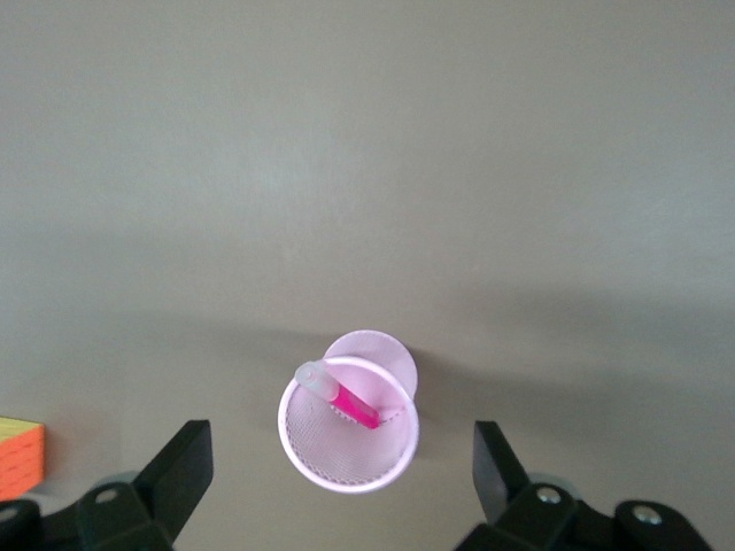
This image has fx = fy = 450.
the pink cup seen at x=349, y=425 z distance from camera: 35.9 cm
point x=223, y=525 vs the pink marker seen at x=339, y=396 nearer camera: the pink marker seen at x=339, y=396
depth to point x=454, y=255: 35.3 cm
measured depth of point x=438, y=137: 34.7 cm
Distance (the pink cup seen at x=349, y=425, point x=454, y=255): 16.0 cm
